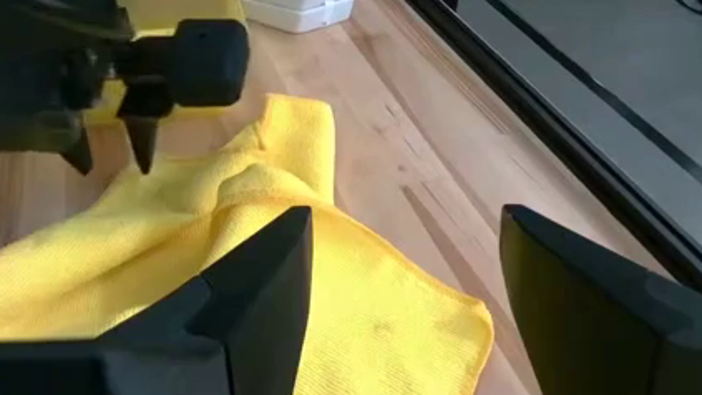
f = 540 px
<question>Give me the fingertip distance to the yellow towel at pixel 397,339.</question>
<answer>22.0 centimetres</answer>
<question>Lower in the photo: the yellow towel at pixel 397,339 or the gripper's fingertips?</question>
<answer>the yellow towel at pixel 397,339</answer>
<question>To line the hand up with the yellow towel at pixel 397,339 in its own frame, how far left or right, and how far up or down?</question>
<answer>0.9 centimetres to the right, then 16.0 centimetres down</answer>
